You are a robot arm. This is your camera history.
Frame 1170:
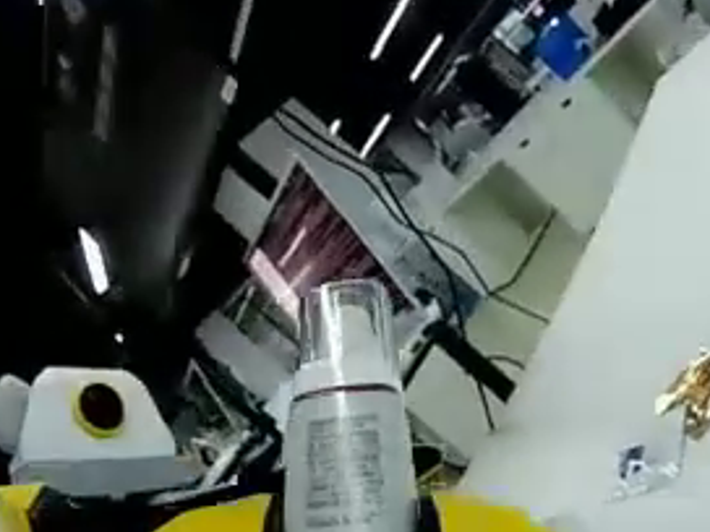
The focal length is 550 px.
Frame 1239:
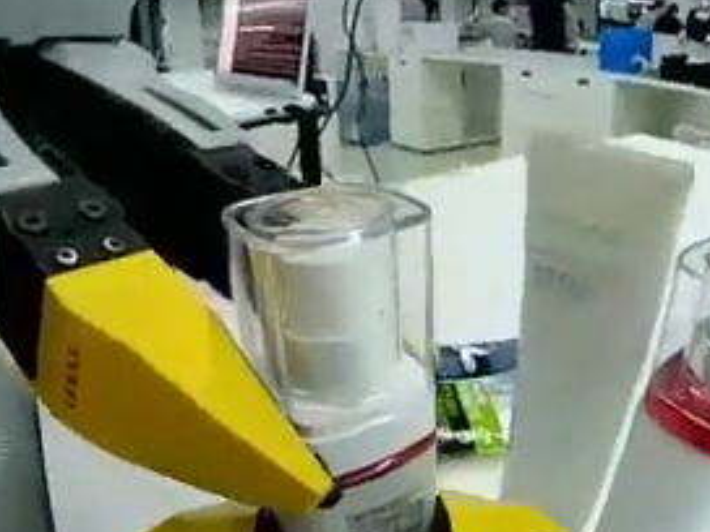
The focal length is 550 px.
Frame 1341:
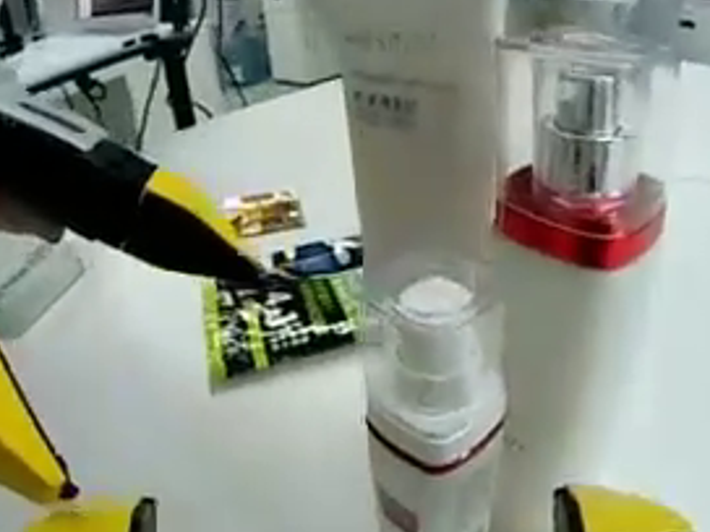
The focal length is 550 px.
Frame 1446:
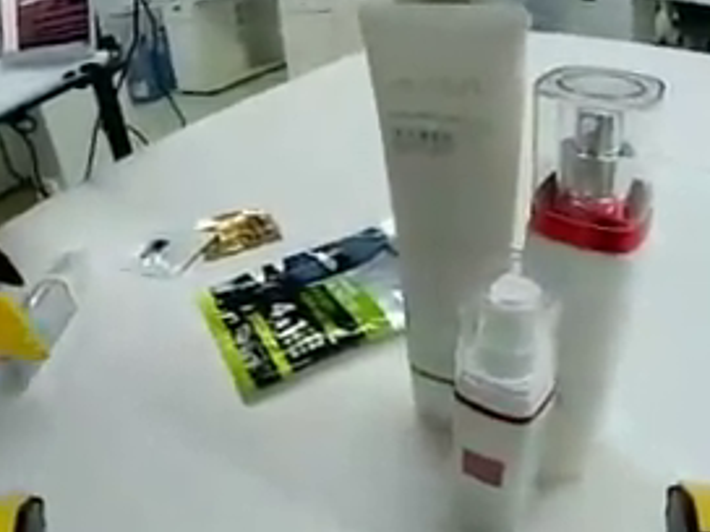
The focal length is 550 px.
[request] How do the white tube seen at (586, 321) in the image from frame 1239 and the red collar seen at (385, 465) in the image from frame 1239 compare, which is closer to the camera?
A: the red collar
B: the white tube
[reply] A
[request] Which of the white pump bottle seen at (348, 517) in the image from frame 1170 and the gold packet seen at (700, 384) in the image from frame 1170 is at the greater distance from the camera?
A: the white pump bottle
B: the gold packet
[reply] B
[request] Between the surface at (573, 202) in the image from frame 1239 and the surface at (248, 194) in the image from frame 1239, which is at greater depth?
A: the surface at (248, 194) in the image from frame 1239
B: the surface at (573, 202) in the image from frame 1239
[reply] B
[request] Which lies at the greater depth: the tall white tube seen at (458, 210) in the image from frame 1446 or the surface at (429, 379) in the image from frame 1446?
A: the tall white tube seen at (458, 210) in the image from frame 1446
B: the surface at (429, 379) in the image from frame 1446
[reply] B
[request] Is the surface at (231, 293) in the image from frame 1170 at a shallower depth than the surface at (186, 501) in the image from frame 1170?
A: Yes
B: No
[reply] B
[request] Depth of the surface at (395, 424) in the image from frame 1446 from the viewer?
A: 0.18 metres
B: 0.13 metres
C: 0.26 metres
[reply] C
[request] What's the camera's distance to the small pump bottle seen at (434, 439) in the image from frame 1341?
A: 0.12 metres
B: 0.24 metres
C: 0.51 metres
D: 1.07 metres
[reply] A
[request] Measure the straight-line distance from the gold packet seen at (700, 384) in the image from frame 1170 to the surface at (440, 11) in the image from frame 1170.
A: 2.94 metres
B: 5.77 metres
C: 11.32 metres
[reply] B
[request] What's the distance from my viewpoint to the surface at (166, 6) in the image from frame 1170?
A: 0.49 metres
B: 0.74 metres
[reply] A
